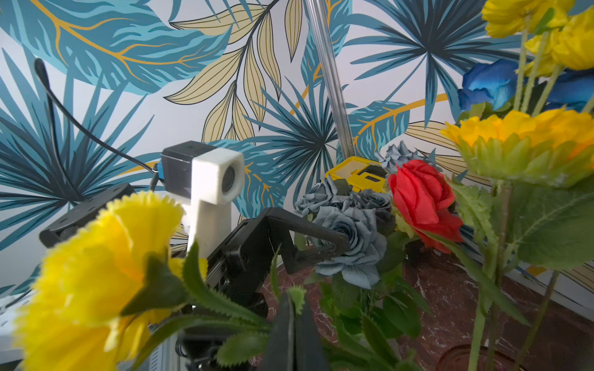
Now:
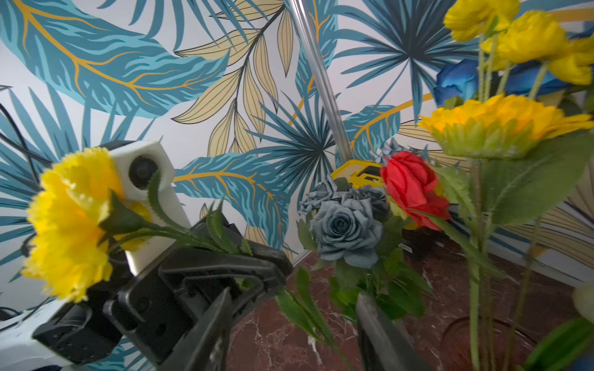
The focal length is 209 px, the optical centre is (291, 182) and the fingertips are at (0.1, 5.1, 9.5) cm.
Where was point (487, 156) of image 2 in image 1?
[526, 181]
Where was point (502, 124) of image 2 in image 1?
[555, 145]
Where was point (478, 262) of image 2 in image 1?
[493, 298]
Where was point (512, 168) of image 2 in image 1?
[550, 197]
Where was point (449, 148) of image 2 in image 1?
[477, 166]
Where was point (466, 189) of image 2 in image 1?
[486, 213]
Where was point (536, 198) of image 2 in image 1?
[581, 239]
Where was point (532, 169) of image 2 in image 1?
[578, 203]
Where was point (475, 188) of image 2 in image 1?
[502, 215]
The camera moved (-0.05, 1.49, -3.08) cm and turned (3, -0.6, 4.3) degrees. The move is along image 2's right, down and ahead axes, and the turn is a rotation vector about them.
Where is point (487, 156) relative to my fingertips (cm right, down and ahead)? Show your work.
Match in image 1: (526, 181)
Lens distortion: small
With the camera's turn undone = (526, 181) rotated by (-3, 0.6, -4.3) degrees = (530, 174)
Disparity in x = 530 - 487 = 43 px
Pixels from centre = 530 - 291 = 239 px
Depth = (focal length * move right - pixels from centre * move ahead) / disparity = (209 * (-0.05) - 239 * (-3.08)) / 43 = (-10.45 - (-736.12)) / 43 = 725.67 / 43 = 16.9 cm
Right of the camera = (x - centre x) * depth / focal length = (487 - 291) * 16.9 / 209 = 15.8 cm
Down from the camera = (y - centre y) * depth / focal length = (156 - 182) * 16.9 / 209 = -2.1 cm
Offset = (right, down, depth) - fingertips = (15.8, -2.1, 16.9) - (0.1, 5.1, 9.5) = (15.7, -7.2, 7.4) cm
Would the fingertips close on that exact spot? no
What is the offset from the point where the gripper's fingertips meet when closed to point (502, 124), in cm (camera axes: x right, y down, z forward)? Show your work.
Match in image 1: (555, 145)
Lens distortion: small
With the camera's turn undone = (555, 145) rotated by (-3, 0.6, -4.3) degrees = (555, 136)
Disparity in x = 555 - 502 = 53 px
Pixels from centre = 555 - 291 = 264 px
Depth = (focal length * move right - pixels from centre * move ahead) / disparity = (209 * (-0.05) - 264 * (-3.08)) / 53 = (-10.45 - (-813.12)) / 53 = 802.67 / 53 = 15.1 cm
Right of the camera: about 15.3 cm
Down from the camera: about -4.0 cm
Offset = (right, down, depth) - fingertips = (15.3, -4.0, 15.1) - (0.1, 5.1, 9.5) = (15.2, -9.1, 5.6) cm
Would the fingertips close on that exact spot? no
